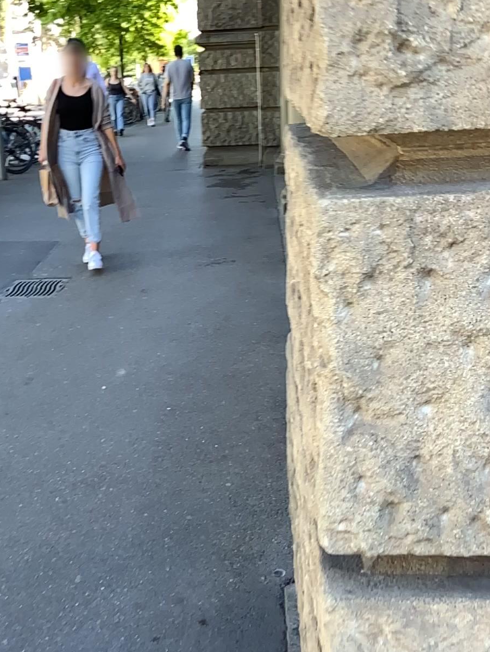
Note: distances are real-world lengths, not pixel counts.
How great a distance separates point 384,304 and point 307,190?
0.23 meters

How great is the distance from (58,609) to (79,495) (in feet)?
2.17

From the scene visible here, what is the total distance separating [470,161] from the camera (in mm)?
1026

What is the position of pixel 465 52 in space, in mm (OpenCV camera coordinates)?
(225, -281, 908)

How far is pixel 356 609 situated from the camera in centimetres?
112

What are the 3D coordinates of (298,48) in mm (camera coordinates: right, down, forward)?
(75, -392, 1235)

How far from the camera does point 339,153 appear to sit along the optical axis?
1.13 m

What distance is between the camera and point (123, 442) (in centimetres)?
338

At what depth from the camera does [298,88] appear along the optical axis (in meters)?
1.24

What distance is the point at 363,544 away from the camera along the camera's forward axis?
1070 mm

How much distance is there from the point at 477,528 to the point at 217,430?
244 cm

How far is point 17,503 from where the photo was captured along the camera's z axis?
291 cm

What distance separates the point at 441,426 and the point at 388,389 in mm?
77

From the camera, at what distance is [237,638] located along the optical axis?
2214mm

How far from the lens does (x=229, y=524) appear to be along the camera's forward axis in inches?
108

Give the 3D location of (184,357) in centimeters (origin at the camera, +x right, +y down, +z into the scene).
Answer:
(-30, 16, 435)
